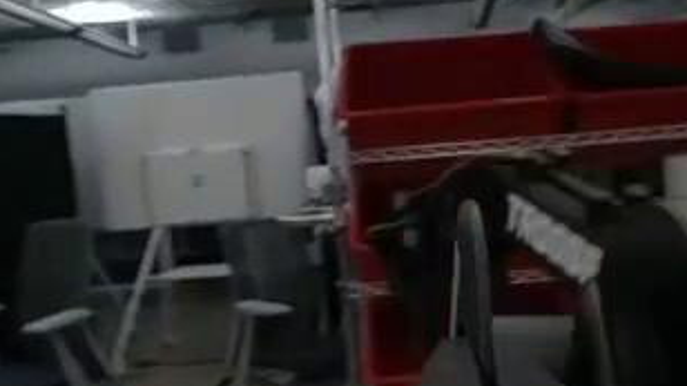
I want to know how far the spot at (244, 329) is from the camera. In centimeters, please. Roughly 319.4 cm.
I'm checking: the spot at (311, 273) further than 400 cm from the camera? nope
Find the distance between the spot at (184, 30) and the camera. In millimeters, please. Approximately 5613 mm.
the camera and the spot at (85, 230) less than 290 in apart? yep
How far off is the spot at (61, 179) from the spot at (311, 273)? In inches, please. Approximately 97.8 in.
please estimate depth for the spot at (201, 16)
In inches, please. Depth: 220.5 in.
